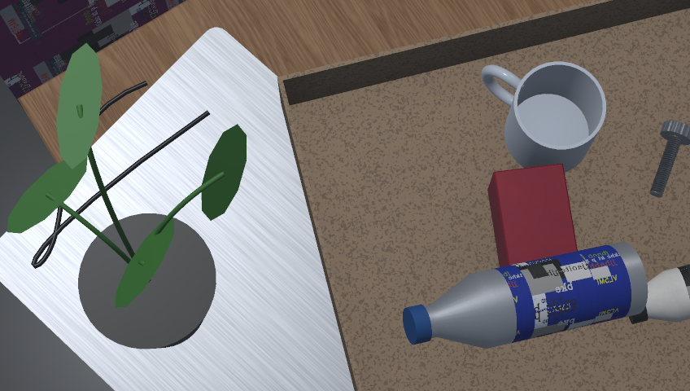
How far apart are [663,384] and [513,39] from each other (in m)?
0.328

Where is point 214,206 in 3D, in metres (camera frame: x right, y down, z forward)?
(-0.096, 0.008, 1.107)

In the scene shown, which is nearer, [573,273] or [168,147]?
[573,273]

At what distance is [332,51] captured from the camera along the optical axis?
4.535ft

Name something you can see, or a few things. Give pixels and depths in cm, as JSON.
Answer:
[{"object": "mug", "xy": [549, 112], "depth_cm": 135.7}]

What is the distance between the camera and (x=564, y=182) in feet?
4.201

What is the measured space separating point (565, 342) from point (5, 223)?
3.203 feet

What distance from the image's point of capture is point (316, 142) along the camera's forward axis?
135.5 centimetres

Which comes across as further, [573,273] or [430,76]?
[430,76]

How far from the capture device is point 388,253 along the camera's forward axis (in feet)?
4.361

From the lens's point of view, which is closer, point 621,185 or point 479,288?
point 479,288

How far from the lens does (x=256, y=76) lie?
137.4 cm

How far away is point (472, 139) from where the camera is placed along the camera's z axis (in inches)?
53.36

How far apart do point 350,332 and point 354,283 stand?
0.144 ft

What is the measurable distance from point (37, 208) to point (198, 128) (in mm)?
257

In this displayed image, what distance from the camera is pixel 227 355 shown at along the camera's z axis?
51.58 inches

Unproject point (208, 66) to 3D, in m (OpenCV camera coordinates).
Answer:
(-0.124, -0.117, 1.377)

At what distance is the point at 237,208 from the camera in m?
1.343
